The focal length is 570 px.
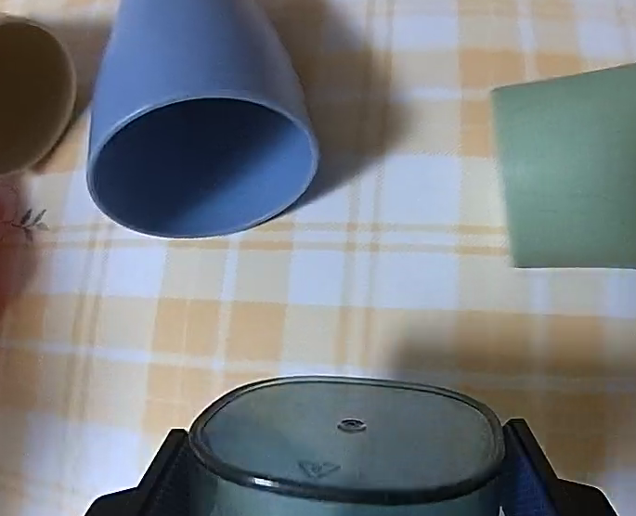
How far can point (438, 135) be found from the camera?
198 mm

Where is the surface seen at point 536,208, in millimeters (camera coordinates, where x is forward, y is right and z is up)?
(136, 54, 13)

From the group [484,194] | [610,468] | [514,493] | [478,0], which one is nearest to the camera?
[514,493]

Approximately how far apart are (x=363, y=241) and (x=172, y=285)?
7.1 centimetres

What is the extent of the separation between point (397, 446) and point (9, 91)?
242mm

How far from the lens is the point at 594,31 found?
0.20 m

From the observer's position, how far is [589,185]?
0.13 metres

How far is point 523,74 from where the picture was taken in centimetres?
19.8

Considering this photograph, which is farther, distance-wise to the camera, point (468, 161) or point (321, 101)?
point (321, 101)

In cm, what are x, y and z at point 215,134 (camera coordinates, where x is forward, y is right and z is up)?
(20.9, -3.8, 4.6)

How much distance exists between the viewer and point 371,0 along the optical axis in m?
0.23

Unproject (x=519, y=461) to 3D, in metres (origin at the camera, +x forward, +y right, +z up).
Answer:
(0.094, 0.036, -0.036)

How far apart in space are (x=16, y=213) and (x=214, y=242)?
10.6 centimetres

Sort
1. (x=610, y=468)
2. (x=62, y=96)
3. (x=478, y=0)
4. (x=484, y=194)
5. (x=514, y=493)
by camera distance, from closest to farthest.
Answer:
(x=514, y=493) < (x=610, y=468) < (x=484, y=194) < (x=478, y=0) < (x=62, y=96)

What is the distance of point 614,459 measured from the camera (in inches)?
5.95

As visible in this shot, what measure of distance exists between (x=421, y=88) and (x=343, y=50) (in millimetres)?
37

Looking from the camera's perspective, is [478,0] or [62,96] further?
[62,96]

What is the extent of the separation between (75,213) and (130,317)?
0.06 m

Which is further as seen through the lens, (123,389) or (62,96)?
(62,96)

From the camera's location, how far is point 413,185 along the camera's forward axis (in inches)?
7.64

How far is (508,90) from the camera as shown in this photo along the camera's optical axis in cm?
14.6

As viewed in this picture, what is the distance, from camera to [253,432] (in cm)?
10.0

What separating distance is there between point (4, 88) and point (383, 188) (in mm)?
186
